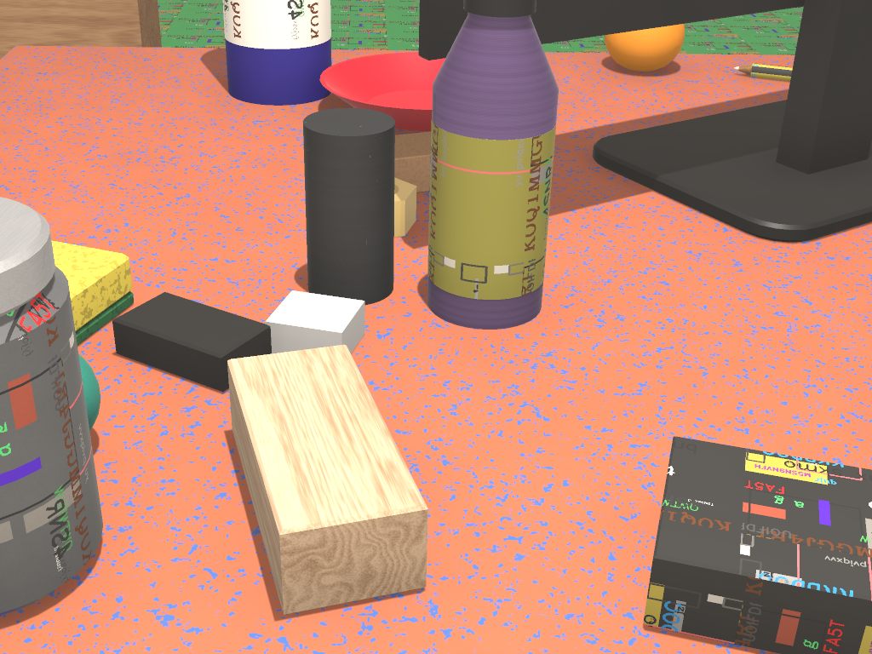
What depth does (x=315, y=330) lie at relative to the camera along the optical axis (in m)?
0.46

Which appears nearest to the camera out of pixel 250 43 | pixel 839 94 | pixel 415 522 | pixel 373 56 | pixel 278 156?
pixel 415 522

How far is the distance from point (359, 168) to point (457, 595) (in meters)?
0.21

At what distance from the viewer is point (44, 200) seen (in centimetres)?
62.0

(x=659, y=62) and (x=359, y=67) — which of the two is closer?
(x=359, y=67)

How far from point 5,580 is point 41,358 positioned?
0.224 ft

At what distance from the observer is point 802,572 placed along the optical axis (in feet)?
1.04

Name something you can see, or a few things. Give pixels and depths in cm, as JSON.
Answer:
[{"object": "cylinder", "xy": [350, 203], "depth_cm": 49.1}]

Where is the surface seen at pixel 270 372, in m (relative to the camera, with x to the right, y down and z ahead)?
(-0.059, 0.016, 0.397)

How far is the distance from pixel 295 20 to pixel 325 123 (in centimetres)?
30.0

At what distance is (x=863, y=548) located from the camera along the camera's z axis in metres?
0.33

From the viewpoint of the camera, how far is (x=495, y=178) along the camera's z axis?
0.47m

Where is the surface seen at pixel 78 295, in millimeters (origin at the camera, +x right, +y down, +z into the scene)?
(-151, -14, 469)

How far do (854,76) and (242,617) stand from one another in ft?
1.62

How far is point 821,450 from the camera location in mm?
421

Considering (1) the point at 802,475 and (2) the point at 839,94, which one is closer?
(1) the point at 802,475

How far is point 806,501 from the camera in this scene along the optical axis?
1.137 ft

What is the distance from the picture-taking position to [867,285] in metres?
0.55
